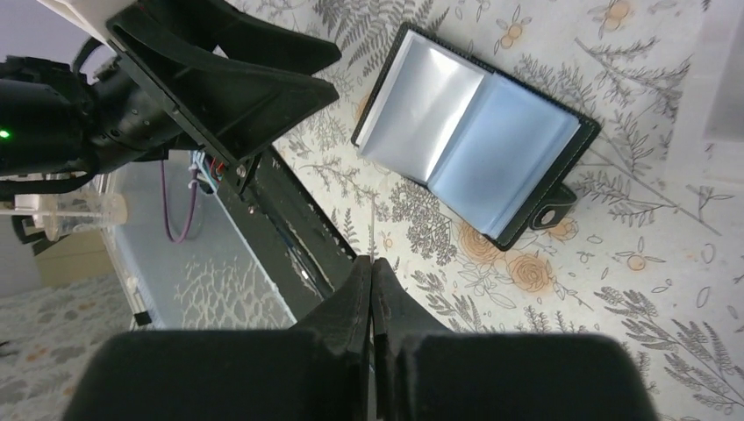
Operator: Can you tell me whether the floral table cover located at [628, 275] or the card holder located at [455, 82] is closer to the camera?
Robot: floral table cover
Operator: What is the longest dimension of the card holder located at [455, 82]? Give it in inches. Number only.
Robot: 6.2
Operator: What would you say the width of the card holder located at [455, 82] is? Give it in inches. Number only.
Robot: 3.8
